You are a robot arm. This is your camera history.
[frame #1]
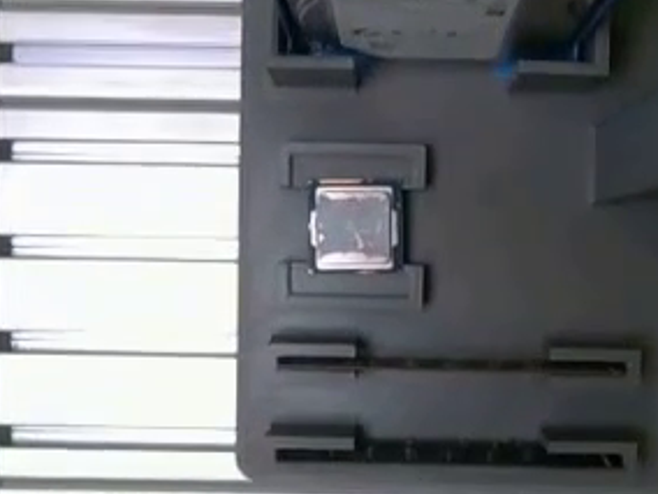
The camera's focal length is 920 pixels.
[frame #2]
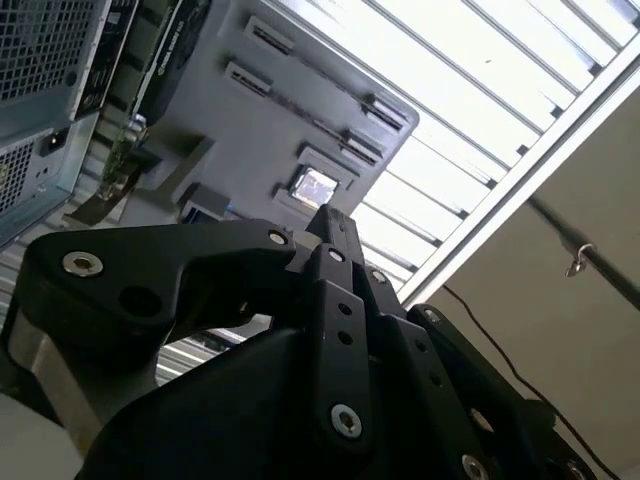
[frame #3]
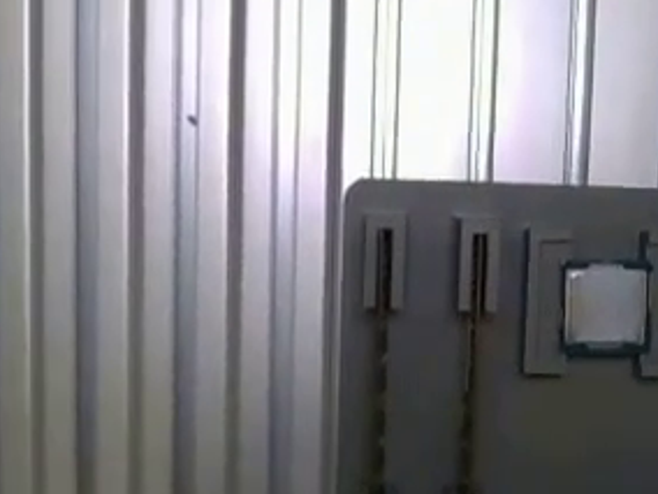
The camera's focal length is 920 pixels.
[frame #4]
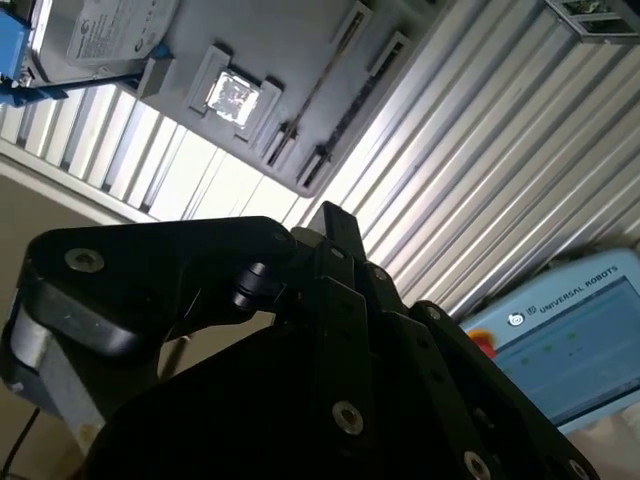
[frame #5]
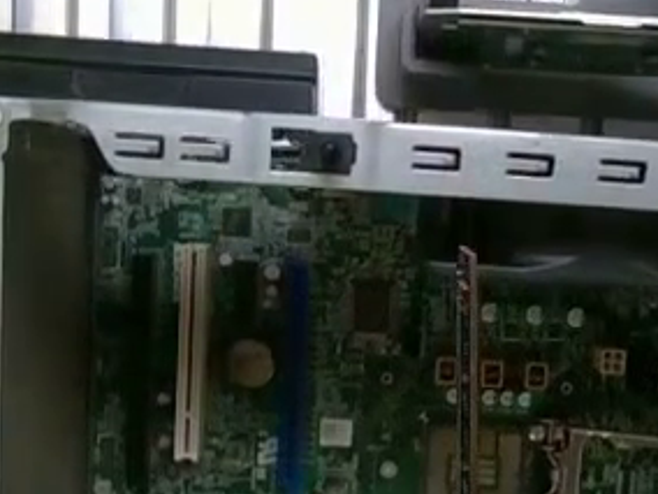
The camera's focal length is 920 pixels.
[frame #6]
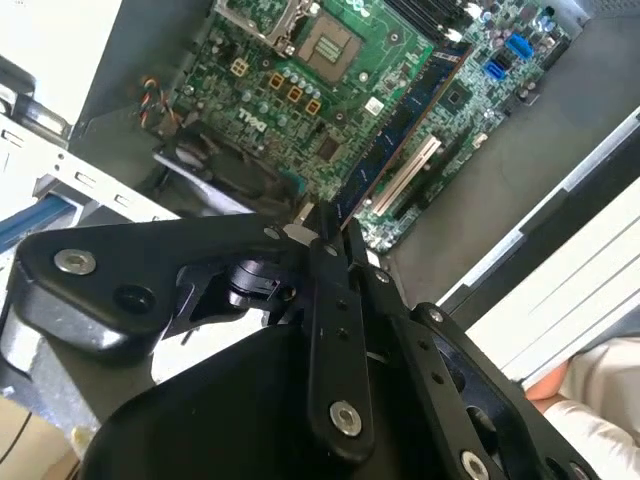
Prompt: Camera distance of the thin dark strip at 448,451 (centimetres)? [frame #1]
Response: 36.5 centimetres

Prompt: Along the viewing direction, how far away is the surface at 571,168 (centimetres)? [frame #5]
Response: 21.3 centimetres

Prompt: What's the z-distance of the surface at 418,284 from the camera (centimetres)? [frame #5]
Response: 37.4 centimetres

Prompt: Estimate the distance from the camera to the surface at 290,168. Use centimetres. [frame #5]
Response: 21.7 centimetres

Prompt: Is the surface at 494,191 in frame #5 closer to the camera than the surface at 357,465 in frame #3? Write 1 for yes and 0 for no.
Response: 1

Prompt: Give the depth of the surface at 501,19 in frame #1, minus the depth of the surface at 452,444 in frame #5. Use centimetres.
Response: -7.0 centimetres

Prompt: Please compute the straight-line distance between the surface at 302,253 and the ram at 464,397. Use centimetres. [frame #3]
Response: 8.8 centimetres

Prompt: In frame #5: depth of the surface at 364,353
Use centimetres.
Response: 37.7 centimetres

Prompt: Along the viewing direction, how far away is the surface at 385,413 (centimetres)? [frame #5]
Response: 37.7 centimetres

